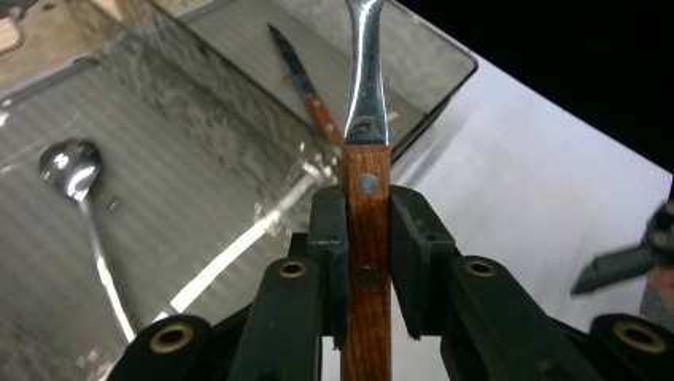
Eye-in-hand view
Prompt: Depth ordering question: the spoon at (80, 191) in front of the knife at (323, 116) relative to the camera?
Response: yes

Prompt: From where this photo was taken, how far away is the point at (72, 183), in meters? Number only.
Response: 0.238

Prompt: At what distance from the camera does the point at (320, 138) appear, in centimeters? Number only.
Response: 20.7

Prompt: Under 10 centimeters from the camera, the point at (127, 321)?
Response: no

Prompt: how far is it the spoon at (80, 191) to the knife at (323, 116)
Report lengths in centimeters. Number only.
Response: 19.0

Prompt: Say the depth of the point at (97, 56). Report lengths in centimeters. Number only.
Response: 28.5

